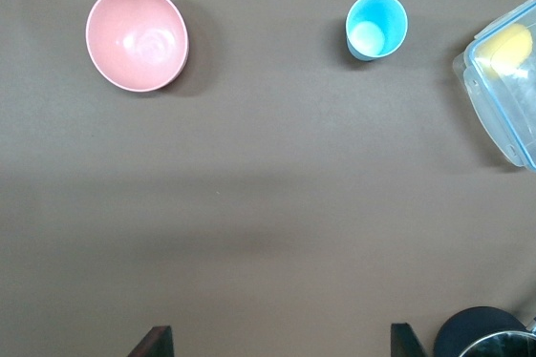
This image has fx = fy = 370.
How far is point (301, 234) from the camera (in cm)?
58.3
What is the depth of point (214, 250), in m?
0.588
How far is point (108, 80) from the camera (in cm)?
54.5
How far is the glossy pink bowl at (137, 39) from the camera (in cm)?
48.4
